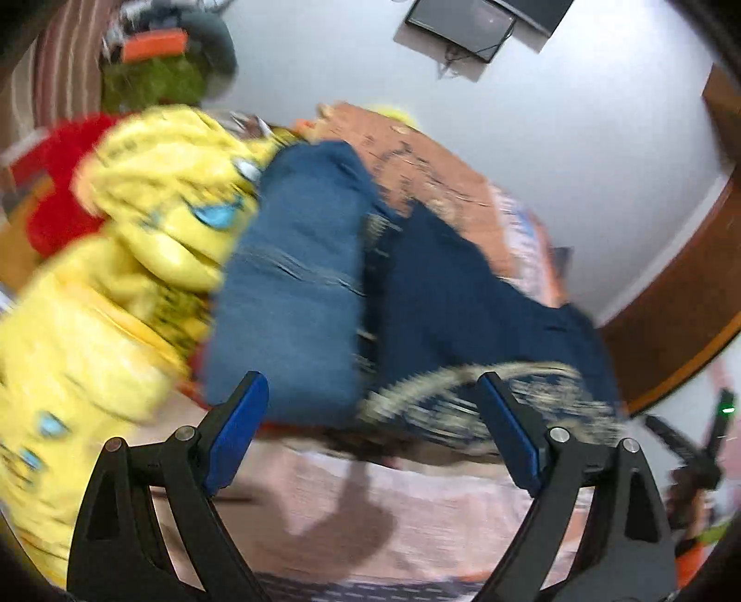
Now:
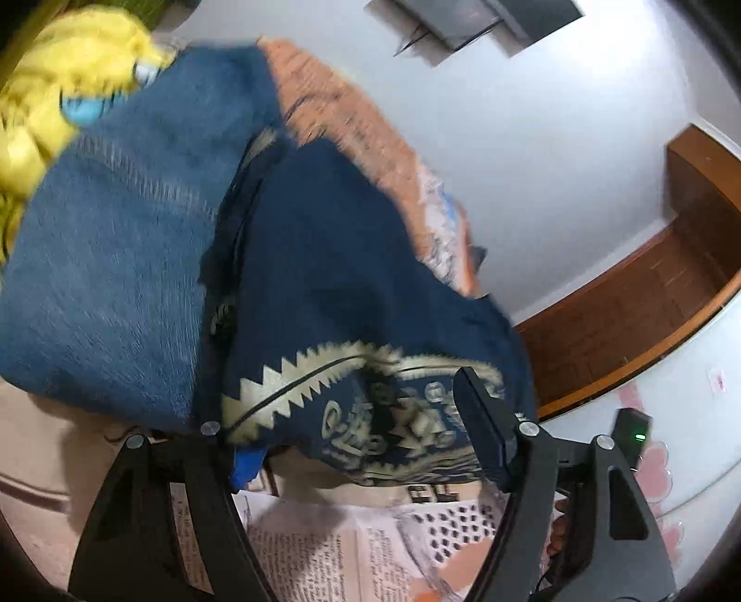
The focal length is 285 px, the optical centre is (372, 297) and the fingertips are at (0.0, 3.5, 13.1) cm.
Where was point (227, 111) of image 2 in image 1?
[343, 204]
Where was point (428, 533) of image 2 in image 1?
[520, 498]
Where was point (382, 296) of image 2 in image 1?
[478, 323]
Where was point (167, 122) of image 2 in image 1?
[306, 226]
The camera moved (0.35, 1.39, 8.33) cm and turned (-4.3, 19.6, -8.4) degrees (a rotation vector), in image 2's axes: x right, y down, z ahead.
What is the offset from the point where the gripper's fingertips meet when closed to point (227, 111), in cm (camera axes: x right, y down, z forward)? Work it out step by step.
Match in image 1: (343, 204)
Lens distortion: too large to triangulate
Depth by eye ≈ 14.5 cm
Right of the camera ≈ -9.9 cm
Down from the camera ≈ -12.8 cm
Offset = (right, down, depth) - fingertips = (-9.9, -12.8, 14.5) - (0.0, 3.5, 13.1) = (-9.9, -16.3, 1.4) cm
Would the fingertips close on that exact spot? no
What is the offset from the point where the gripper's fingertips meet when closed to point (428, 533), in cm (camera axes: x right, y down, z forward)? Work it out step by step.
Match in image 1: (520, 498)
Lens distortion: too large to triangulate
Depth by eye ≈ 14.6 cm
Right of the camera ≈ 4.0 cm
Down from the camera ≈ 16.5 cm
Offset = (right, down, depth) - fingertips = (4.0, 16.5, 14.6) - (0.0, 3.5, 13.1) = (4.0, 13.0, 1.5) cm
Would the fingertips close on that exact spot? no
